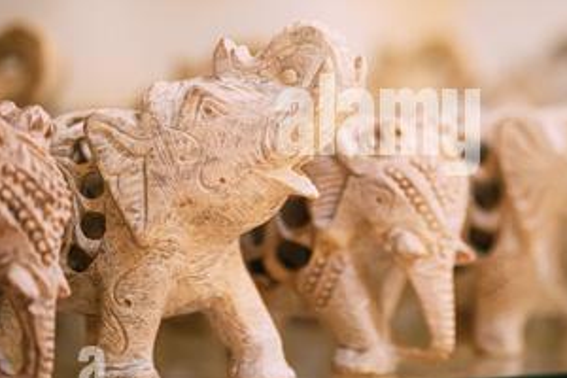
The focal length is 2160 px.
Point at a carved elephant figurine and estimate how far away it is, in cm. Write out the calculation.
Pixel: (193, 199)
Endpoints: (106, 377), (295, 25)
Size in pixels = √((295 − 106)² + (377 − 25)²) = 400 px
Actual size ≈ 9.5 cm
Distance = focal length × actual size / size in pixels = 2160 × 9.5 / 400 = 51.3 cm
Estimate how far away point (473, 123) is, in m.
0.601
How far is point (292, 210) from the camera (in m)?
0.567
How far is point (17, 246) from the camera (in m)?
0.485
